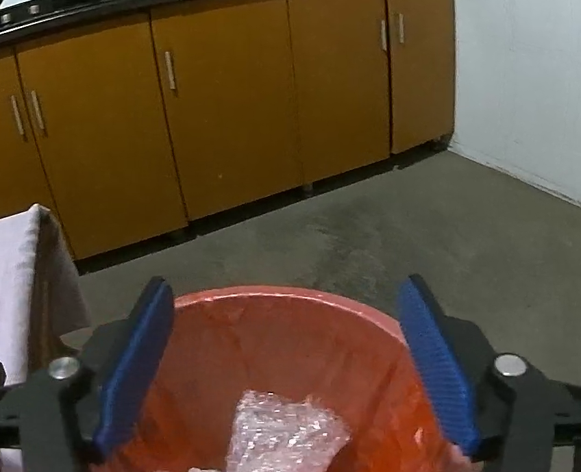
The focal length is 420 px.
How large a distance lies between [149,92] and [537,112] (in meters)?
1.286

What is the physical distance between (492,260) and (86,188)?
45.88 inches

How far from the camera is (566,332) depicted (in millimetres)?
824

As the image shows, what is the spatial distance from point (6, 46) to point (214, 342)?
38.32 inches

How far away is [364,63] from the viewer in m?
1.320

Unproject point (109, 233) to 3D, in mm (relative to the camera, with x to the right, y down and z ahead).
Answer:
(-545, 5, 1188)

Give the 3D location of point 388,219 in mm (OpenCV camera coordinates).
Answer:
(316, -50, 1338)

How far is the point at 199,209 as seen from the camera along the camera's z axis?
4.253 ft

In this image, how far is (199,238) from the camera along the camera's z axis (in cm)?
134.4

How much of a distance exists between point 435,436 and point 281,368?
6.62 inches

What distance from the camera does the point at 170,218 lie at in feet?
4.142

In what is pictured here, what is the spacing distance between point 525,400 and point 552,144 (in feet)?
4.972

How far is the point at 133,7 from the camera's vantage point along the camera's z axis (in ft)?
3.004

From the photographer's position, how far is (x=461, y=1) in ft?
4.433

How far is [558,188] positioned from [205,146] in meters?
1.227

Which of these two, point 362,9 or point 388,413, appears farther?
point 362,9

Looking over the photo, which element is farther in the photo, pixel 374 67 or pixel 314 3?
pixel 374 67

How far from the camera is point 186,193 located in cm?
124.9

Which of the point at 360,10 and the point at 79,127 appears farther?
the point at 360,10

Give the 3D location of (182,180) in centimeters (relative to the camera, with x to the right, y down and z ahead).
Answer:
(-32.3, -16.2, 122.5)

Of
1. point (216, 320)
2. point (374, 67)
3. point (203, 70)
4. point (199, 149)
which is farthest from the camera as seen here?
point (374, 67)

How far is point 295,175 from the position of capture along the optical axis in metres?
1.405

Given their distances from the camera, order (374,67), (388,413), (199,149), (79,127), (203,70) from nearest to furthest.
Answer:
(388,413)
(79,127)
(203,70)
(199,149)
(374,67)
